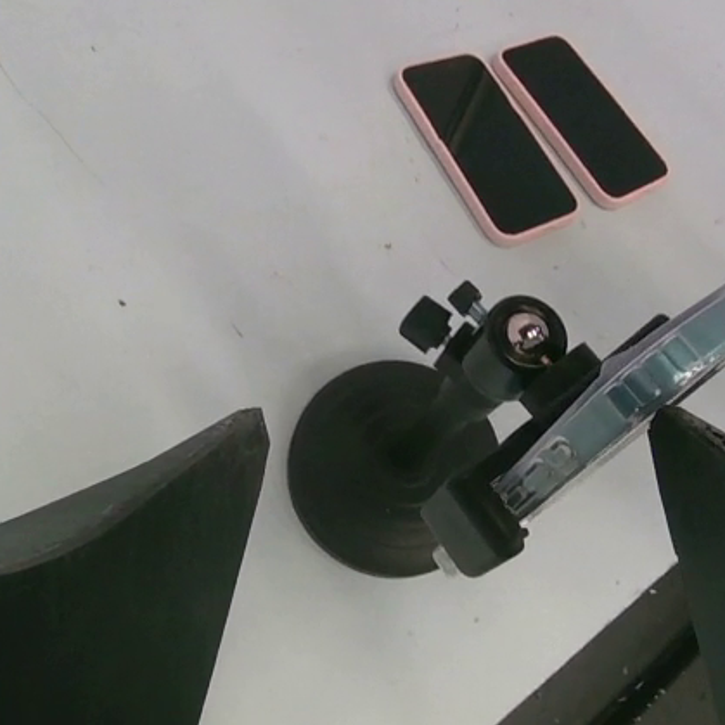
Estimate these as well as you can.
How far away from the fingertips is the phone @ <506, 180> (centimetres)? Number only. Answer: 33.3
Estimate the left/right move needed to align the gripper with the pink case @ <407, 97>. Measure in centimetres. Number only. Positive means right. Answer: -3.6
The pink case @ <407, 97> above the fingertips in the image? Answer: yes
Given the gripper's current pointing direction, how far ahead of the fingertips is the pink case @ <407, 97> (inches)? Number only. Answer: 13.3
